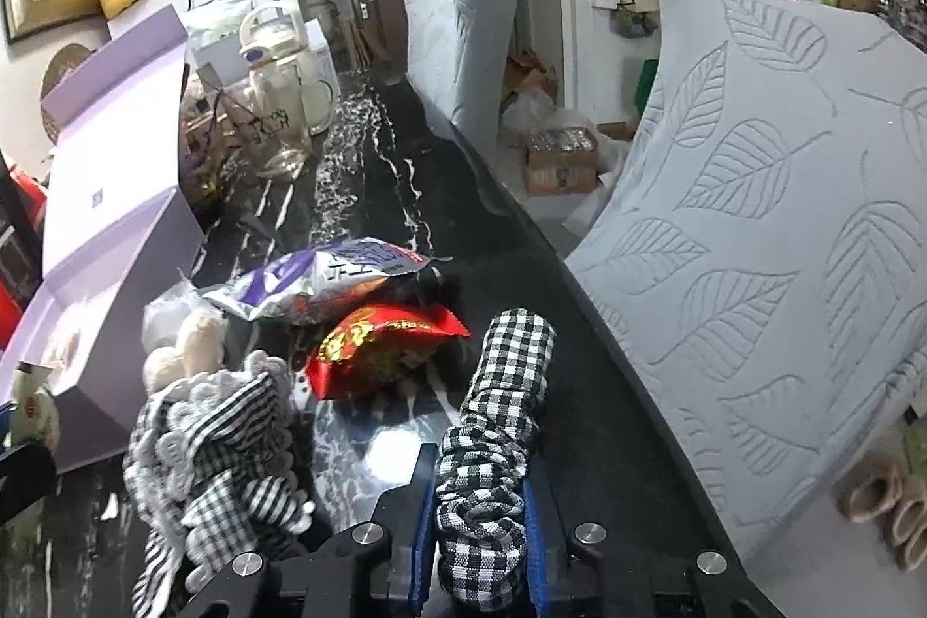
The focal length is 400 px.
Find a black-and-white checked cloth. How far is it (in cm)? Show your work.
Pixel: (481, 468)
Edge pixels: (441, 451), (526, 463)
Size in the image = sqrt((526 - 441)^2 + (463 - 451)^2) = 86 px
True size ≈ 2.3 cm
Distance = focal length * true size / size in the image = 400 * 2.3 / 86 = 10.7 cm
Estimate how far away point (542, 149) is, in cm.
146.3
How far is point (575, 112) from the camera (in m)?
1.689
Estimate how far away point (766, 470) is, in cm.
27.9
